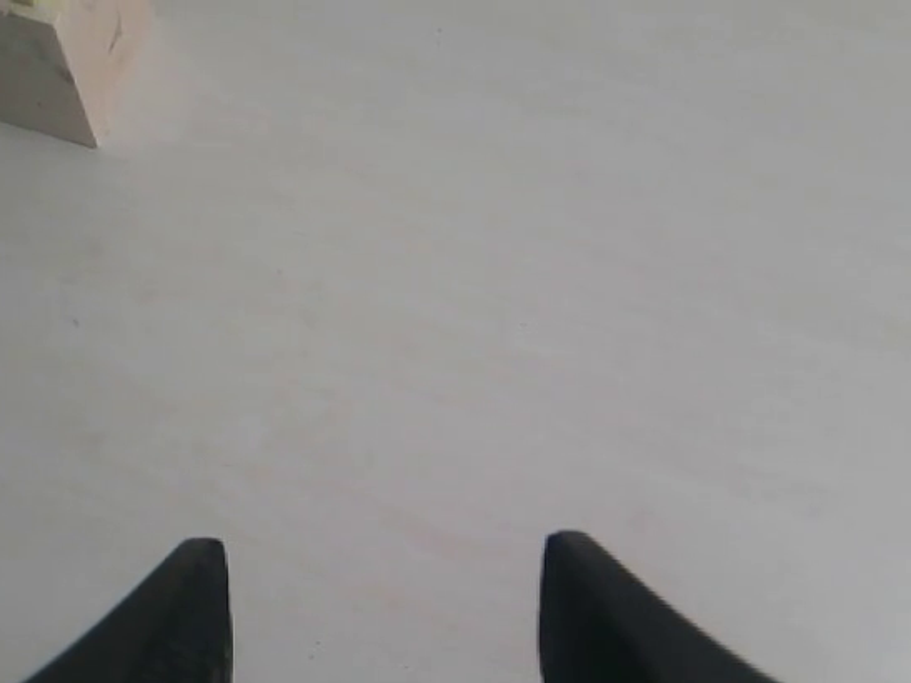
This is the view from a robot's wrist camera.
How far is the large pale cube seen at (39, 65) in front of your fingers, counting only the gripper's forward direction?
0.252 metres
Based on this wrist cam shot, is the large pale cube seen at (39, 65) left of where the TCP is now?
yes
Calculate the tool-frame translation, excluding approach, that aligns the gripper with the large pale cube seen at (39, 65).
0.133 metres left, 0.071 metres up
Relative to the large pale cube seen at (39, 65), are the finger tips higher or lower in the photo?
lower
